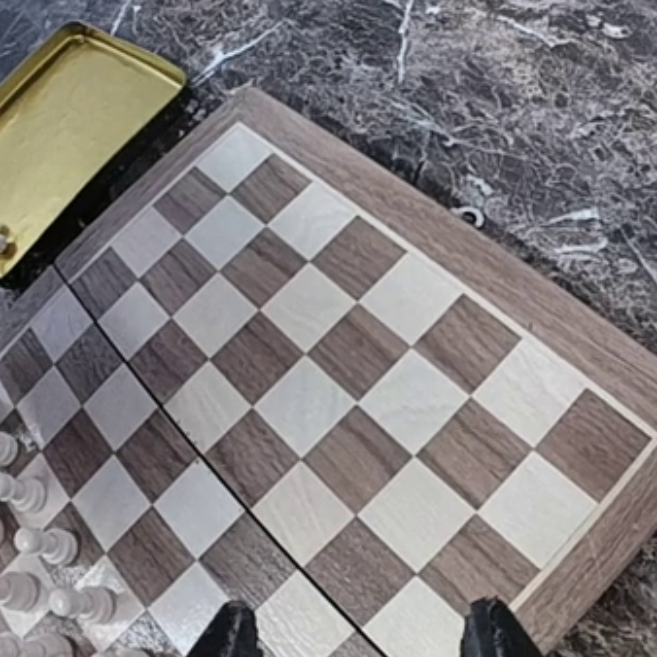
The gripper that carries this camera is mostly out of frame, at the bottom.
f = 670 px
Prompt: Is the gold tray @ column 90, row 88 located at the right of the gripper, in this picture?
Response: no

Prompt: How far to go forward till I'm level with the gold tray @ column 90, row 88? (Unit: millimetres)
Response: Something like 383mm.

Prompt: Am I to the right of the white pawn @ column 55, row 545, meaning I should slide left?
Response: yes

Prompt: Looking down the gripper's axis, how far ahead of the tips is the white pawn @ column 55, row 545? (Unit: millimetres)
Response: I'd say 109mm.

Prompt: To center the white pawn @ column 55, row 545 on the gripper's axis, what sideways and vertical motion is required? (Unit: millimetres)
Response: Go 124mm left and 108mm down.

